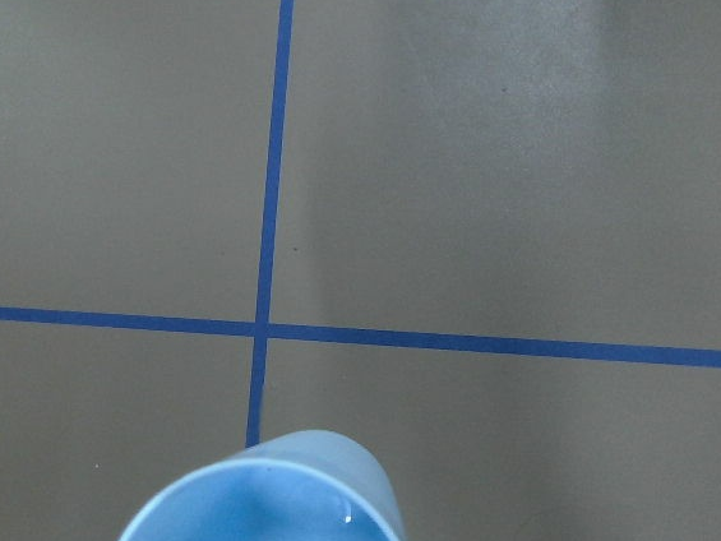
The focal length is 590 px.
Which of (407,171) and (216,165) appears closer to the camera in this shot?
(407,171)

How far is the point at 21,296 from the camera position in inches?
17.83

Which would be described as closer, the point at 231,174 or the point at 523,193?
the point at 523,193

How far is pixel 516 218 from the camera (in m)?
0.374

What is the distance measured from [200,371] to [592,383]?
0.259m

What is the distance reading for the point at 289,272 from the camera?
40.5 cm

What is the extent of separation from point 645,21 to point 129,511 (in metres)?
0.476

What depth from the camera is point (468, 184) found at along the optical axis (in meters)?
0.382

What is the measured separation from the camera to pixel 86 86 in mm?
453

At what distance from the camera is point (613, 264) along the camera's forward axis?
0.359 metres

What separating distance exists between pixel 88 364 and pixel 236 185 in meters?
0.173

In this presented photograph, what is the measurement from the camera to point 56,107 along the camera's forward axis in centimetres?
45.8

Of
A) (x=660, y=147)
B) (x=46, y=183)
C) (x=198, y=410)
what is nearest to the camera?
(x=660, y=147)

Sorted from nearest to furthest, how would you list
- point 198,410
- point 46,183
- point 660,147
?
point 660,147 < point 198,410 < point 46,183

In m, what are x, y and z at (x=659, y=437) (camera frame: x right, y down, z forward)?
(0.175, 0.098, 0.346)

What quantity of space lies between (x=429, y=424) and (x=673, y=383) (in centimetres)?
14.6

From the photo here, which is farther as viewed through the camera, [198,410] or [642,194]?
[198,410]

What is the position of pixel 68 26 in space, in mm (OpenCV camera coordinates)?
(-230, -193, 461)

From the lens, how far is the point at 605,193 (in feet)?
1.190

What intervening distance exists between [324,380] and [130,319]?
0.503 ft

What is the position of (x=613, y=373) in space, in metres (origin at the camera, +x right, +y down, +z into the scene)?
(0.152, 0.062, 0.355)

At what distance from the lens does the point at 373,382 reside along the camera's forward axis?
38.6cm

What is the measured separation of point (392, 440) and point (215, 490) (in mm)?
191
